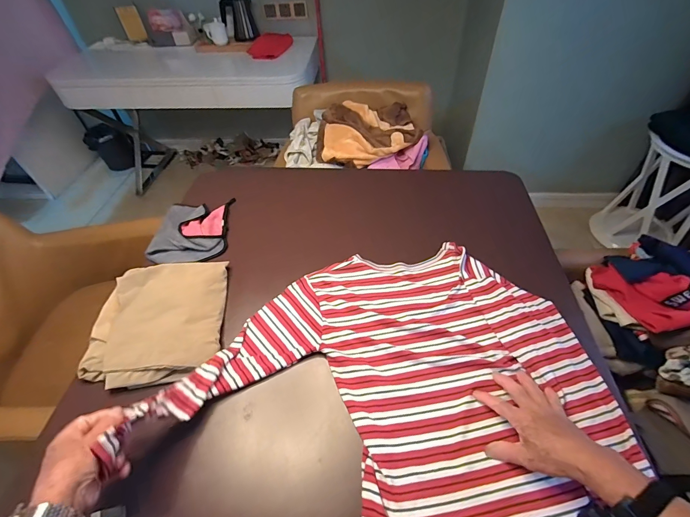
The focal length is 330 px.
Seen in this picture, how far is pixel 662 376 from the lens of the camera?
0.731m

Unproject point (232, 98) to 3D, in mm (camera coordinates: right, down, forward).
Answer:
(-604, -865, 1798)

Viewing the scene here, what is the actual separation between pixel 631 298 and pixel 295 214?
893 millimetres

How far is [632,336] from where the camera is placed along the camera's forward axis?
81.2cm

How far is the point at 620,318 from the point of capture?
81.0cm

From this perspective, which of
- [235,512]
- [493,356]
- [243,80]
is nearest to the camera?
[235,512]

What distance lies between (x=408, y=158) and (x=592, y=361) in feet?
3.110

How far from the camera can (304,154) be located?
4.378 ft

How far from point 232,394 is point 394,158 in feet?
3.435

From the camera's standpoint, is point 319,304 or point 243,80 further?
point 243,80

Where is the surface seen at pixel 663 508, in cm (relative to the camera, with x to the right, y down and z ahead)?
(33.5, 26.3, 35.1)

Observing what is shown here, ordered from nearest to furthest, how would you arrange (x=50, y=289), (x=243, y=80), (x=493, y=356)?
(x=493, y=356), (x=50, y=289), (x=243, y=80)

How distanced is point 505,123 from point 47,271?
2.198m

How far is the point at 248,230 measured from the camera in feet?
2.967

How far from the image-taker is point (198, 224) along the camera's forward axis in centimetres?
86.6

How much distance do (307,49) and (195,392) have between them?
6.525 feet

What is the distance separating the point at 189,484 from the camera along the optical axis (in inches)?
19.89

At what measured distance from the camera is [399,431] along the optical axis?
53.4 centimetres

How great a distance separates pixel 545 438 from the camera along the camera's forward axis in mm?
447

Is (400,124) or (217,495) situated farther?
(400,124)

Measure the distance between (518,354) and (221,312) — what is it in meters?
0.581

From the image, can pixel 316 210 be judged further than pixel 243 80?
No

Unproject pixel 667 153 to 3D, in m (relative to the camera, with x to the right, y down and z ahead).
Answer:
(1.404, -0.461, 1.454)
